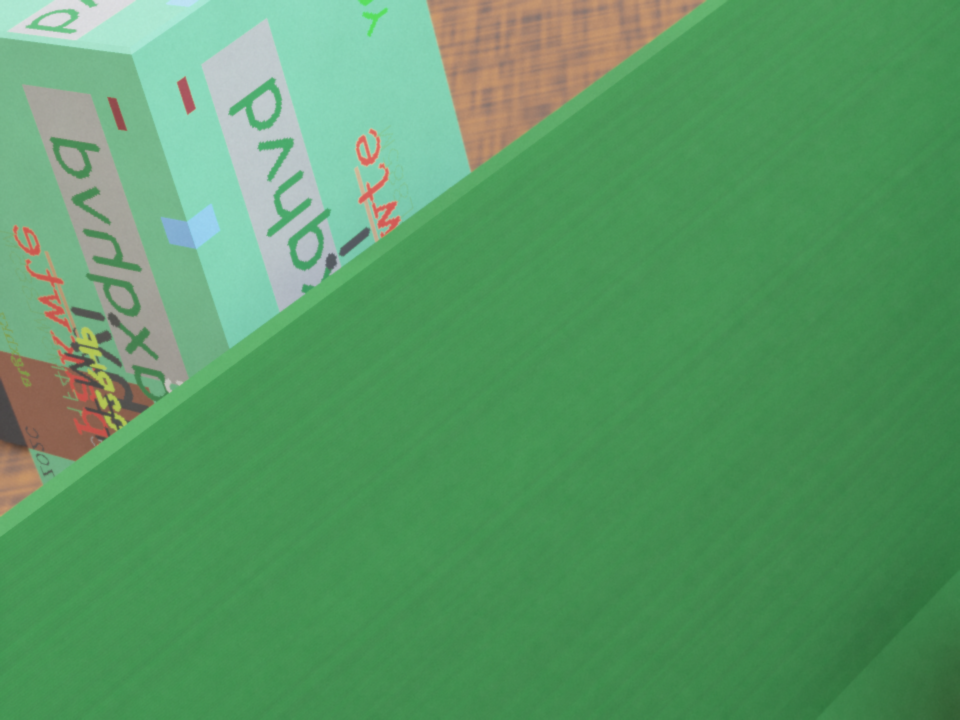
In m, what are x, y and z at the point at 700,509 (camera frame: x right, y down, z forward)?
(0.044, 0.030, 0.488)

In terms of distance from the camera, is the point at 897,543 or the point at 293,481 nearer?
the point at 293,481

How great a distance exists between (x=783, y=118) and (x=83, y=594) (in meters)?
0.18

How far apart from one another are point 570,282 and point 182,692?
105 mm

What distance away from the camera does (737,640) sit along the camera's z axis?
507 millimetres

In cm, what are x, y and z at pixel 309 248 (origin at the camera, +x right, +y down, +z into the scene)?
(-3.0, -1.9, 42.6)

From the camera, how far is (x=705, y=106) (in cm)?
46.1

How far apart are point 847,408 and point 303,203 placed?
150 millimetres

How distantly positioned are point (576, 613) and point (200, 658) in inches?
3.73

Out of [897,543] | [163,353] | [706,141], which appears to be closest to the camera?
[163,353]

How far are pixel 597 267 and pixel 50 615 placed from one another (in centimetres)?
12.9

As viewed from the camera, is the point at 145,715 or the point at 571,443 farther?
the point at 571,443

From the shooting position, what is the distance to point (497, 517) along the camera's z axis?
17.41 inches

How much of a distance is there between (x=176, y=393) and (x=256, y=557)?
0.03 meters

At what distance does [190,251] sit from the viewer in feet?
1.33

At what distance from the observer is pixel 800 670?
0.53m

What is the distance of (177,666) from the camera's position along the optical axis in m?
0.39

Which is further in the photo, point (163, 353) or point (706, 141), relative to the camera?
point (706, 141)

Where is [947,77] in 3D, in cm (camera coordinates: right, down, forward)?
(9.9, -6.0, 52.0)

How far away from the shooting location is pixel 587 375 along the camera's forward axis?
452mm

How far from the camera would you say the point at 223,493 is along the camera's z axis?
0.39m

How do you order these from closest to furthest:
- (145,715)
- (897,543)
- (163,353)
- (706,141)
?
1. (145,715)
2. (163,353)
3. (706,141)
4. (897,543)

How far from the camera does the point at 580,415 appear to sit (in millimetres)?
453
